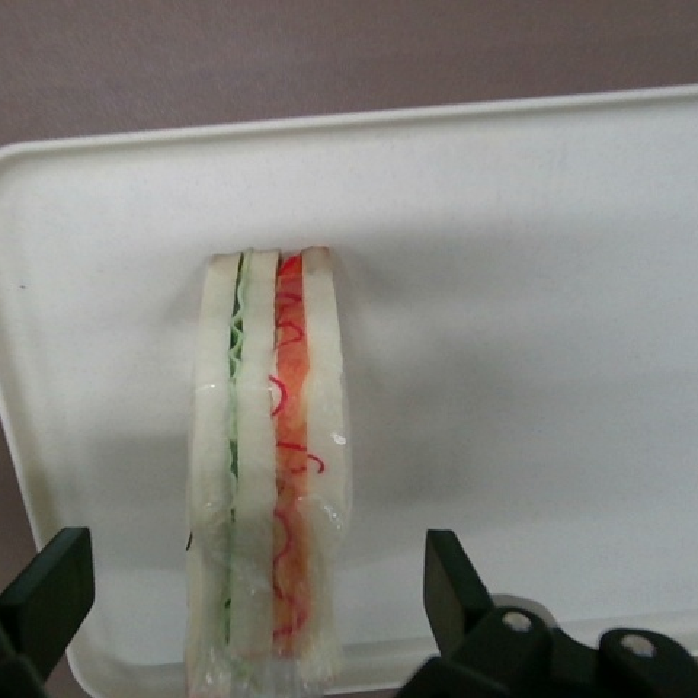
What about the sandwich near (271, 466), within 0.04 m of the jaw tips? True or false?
True.
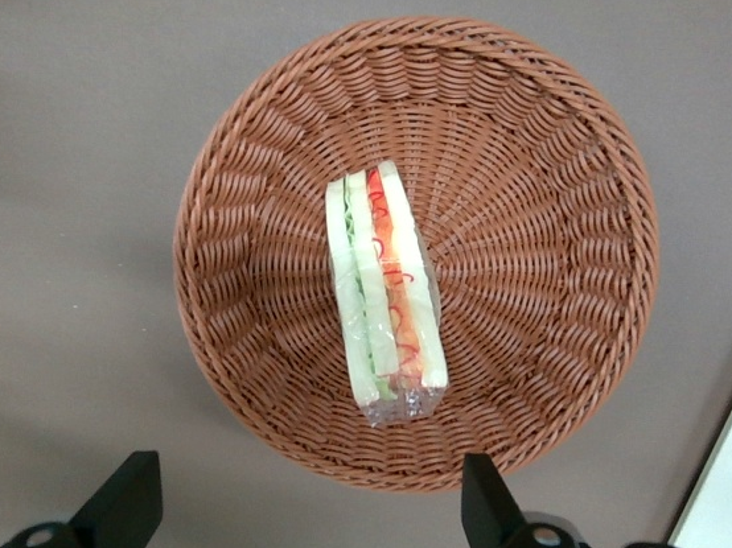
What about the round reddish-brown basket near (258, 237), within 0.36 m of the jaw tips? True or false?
True.
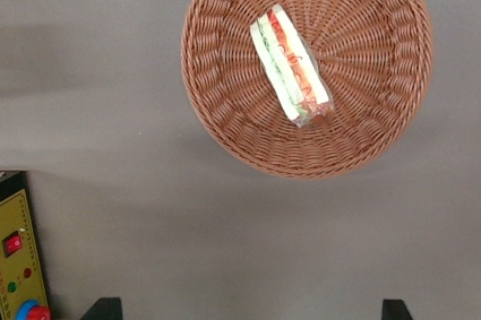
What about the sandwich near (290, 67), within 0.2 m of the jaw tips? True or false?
False.
